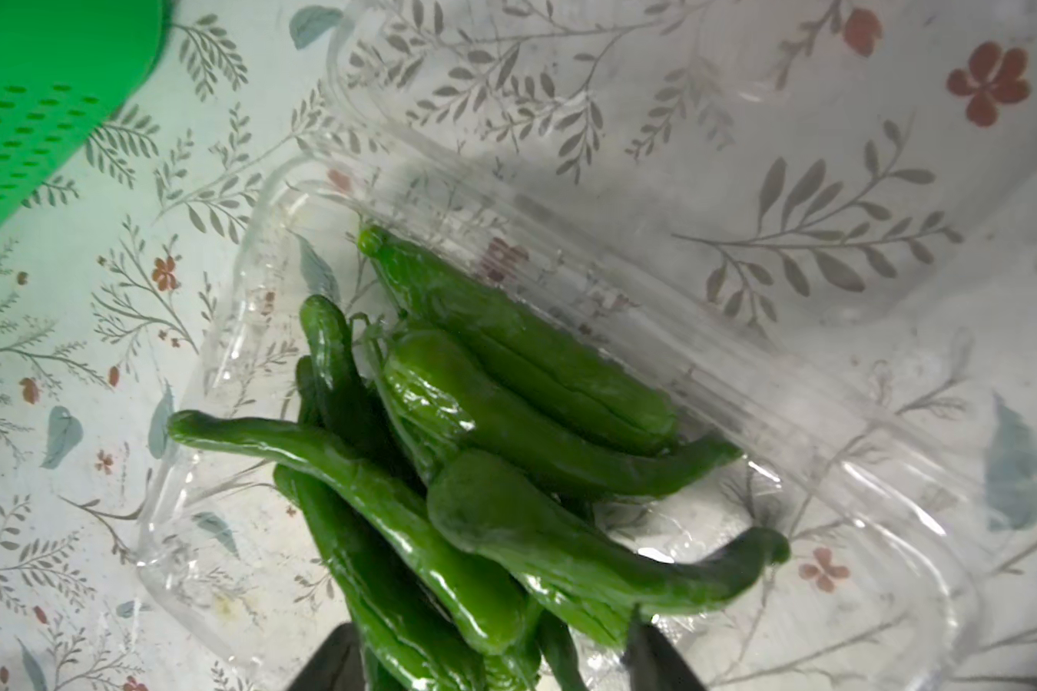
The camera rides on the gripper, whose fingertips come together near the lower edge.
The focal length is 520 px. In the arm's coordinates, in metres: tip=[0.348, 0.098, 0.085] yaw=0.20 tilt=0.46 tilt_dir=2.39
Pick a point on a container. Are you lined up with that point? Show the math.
Container: at (710, 124)
Where the gripper would land: (569, 502)
Gap right in the picture ≈ 0.039 m
Gap up in the picture ≈ 0.107 m
Picture right, in the arm's axes = (cos(yaw), sin(yaw)) = (cos(0.20), sin(0.20)) = (0.980, 0.199)
Picture up, in the arm's axes = (-sin(yaw), cos(yaw)) = (-0.199, 0.980)
Move = gap right · picture right + gap up · picture up = 0.039 · (0.980, 0.199) + 0.107 · (-0.199, 0.980) = (0.017, 0.113) m
New position = tip + move = (0.348, 0.098) + (0.017, 0.113) = (0.365, 0.211) m
Length of the move = √(0.017² + 0.113²) = 0.114 m
Lined up (within 0.02 m)? 0.114 ≥ 0.02, so no
